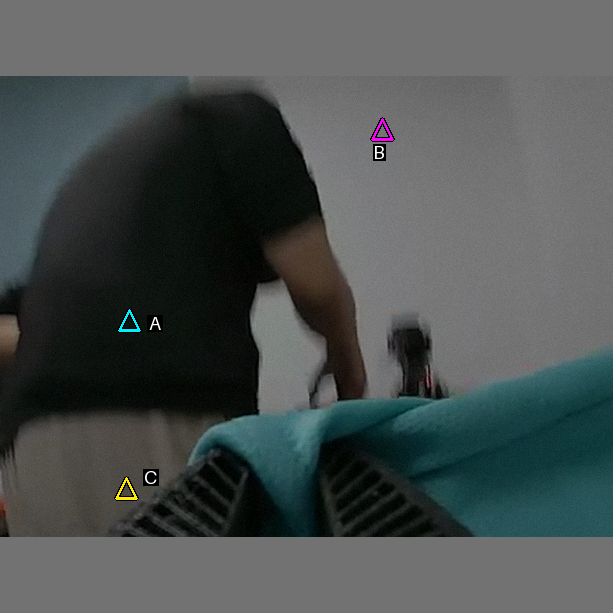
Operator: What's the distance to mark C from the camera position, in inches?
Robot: 26.6
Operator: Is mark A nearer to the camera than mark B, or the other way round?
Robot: mark A
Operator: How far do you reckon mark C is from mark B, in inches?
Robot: 49.0
